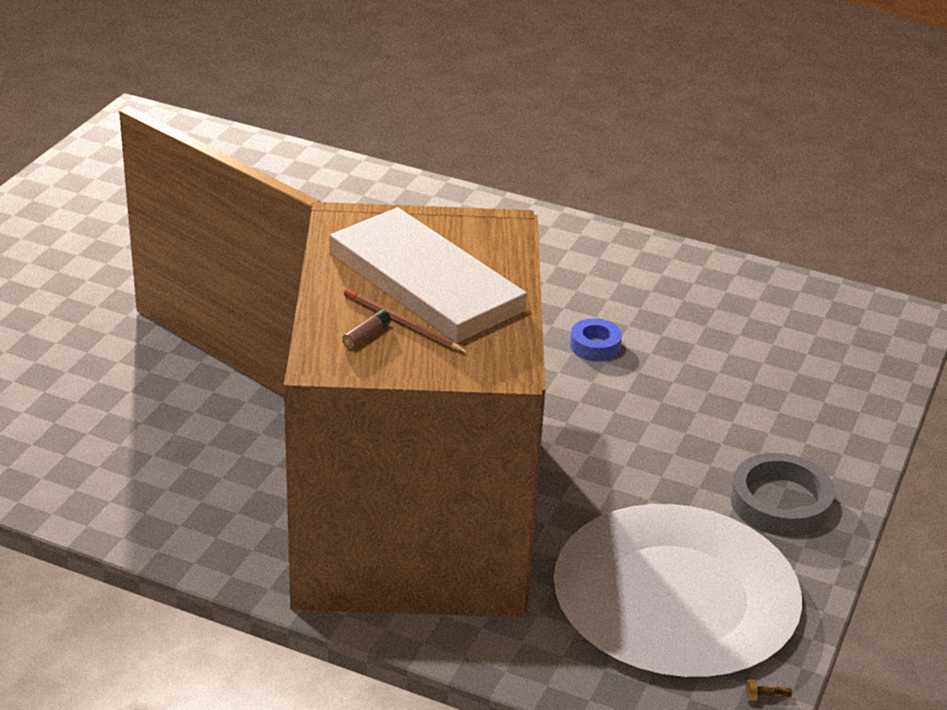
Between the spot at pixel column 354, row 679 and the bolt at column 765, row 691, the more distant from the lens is the spot at pixel column 354, row 679.
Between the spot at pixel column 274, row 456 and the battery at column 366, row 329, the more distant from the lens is the spot at pixel column 274, row 456.
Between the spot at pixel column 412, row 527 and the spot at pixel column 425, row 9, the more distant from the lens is the spot at pixel column 425, row 9.
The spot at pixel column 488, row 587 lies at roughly five feet from the camera.
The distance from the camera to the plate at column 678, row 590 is five feet.
